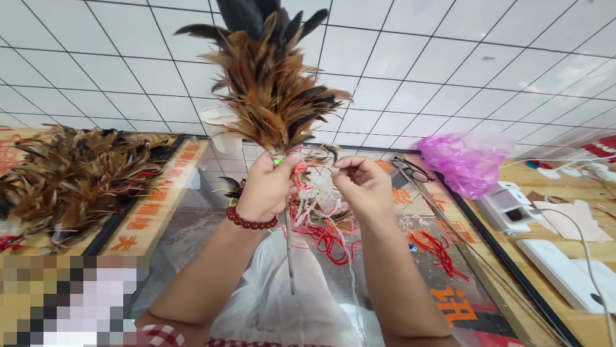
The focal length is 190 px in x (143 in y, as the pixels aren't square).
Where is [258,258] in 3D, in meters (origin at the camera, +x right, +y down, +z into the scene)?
(-0.135, 0.302, 0.520)

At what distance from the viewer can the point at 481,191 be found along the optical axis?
53.9cm

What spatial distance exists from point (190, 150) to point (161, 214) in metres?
0.247

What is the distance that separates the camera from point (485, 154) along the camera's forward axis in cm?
52.4

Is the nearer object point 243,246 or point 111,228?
point 243,246

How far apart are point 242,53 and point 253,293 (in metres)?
0.628

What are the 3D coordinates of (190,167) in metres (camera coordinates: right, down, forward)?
(-0.310, -0.020, 0.485)

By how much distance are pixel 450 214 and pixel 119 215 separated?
74.7 centimetres

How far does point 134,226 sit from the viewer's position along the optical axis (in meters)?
0.367

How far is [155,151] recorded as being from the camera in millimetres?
485

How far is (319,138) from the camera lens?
59.9 cm

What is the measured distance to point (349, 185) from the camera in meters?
0.228

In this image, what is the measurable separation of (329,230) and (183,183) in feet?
1.215

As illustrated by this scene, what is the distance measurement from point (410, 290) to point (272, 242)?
0.344 meters

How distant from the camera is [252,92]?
19.6 centimetres

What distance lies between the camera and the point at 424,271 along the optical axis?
389 millimetres

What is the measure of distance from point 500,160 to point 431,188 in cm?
18.3

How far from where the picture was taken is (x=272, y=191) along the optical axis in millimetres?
215

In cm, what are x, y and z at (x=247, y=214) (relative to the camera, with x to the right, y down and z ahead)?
(-6.7, 6.0, 21.1)
